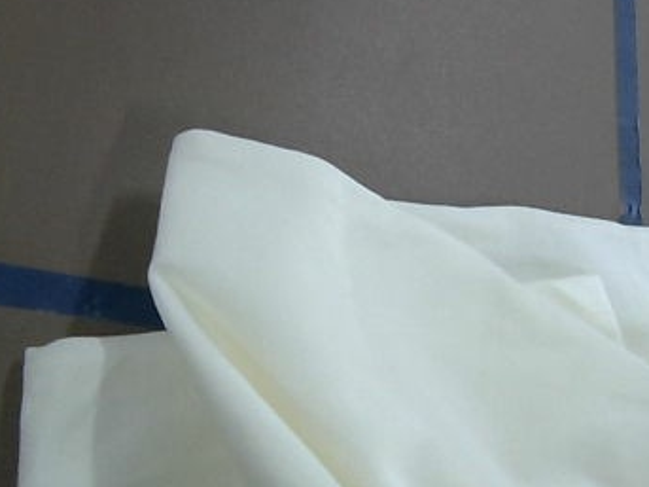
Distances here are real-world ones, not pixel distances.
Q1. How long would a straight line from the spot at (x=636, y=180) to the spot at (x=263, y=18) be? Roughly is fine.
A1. 13 centimeters

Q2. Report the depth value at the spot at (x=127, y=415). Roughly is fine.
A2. 21 centimeters

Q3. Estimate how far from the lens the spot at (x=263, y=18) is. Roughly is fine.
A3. 25 centimeters

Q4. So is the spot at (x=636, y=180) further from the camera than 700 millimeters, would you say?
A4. nope

